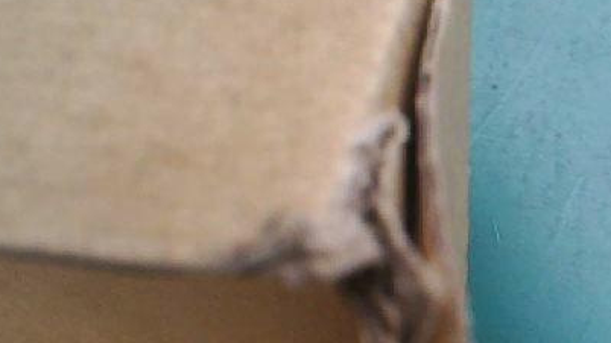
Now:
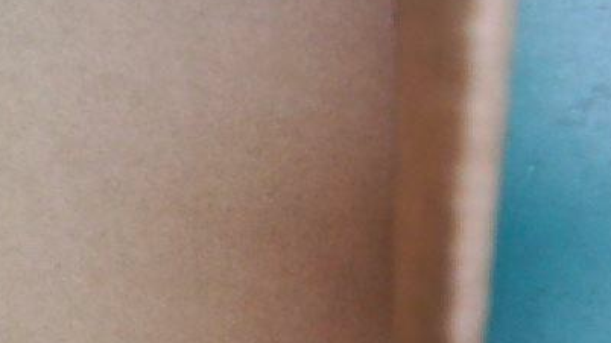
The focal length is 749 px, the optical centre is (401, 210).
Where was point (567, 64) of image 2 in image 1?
[603, 125]
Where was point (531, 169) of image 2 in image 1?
[581, 179]
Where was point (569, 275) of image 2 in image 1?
[599, 241]
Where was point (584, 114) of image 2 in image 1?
out of view
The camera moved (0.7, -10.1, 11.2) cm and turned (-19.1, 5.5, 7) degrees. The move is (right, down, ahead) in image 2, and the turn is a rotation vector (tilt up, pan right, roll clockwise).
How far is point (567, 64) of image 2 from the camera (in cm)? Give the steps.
Same point in image 1: (603, 125)
Lens distortion: small
With the camera's turn undone = (603, 125) rotated by (19.1, -5.5, -7) degrees = (515, -166)
Parallax in y = -166 - 64 = -230 px
Pixels from centre = -166 - 210 = -376 px
Depth = (focal length * move down - pixels from centre * move ahead) / parallax = (749 * (-10.1) - (-376) * 11.2) / (-230) = (-7564.9 - (-4211.2)) / (-230) = -3353.7 / (-230) = 14.6 cm
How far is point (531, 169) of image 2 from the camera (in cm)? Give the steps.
Same point in image 1: (581, 179)
Lens distortion: small
With the camera's turn undone = (581, 179) rotated by (19.1, -5.5, -7) degrees = (496, -100)
Parallax in y = -100 - 169 = -269 px
Pixels from centre = -100 - 210 = -310 px
Depth = (focal length * move down - pixels from centre * move ahead) / parallax = (749 * (-10.1) - (-310) * 11.2) / (-269) = (-7564.9 - (-3472)) / (-269) = -4092.9 / (-269) = 15.2 cm
